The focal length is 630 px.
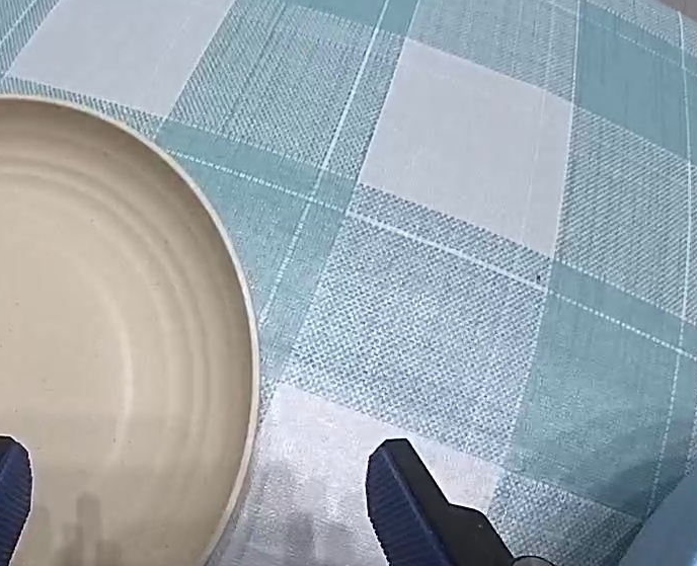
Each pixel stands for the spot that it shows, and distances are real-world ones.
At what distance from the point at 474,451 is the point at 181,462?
0.298 feet

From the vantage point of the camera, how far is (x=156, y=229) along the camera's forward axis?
0.609 feet

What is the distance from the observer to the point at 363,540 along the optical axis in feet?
0.579

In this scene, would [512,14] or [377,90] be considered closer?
[377,90]

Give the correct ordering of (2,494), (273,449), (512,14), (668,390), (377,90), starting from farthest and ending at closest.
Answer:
(512,14) > (377,90) > (668,390) > (273,449) > (2,494)

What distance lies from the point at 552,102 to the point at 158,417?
0.197m

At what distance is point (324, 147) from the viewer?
0.222 metres

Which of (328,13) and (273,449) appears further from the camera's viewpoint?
(328,13)

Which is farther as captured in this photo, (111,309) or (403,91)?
(403,91)

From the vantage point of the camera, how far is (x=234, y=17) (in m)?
0.241

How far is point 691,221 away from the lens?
23.6 centimetres

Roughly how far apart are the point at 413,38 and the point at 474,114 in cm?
4.3

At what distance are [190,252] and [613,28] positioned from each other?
0.233 metres

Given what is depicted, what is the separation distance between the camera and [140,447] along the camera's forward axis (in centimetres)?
17.2

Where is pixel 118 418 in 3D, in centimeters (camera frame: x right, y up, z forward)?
(-6.8, -4.1, 17.5)

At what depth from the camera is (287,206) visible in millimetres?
212

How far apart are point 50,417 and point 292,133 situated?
0.130 meters

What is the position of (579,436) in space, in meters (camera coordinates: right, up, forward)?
(0.081, -0.050, 0.197)

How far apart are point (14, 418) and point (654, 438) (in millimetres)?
218

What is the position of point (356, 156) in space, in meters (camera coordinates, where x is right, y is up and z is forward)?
(0.004, 0.045, 0.223)

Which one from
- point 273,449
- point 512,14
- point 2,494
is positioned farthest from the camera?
point 512,14

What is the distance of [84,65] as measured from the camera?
224 mm

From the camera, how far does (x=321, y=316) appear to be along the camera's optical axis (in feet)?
0.654
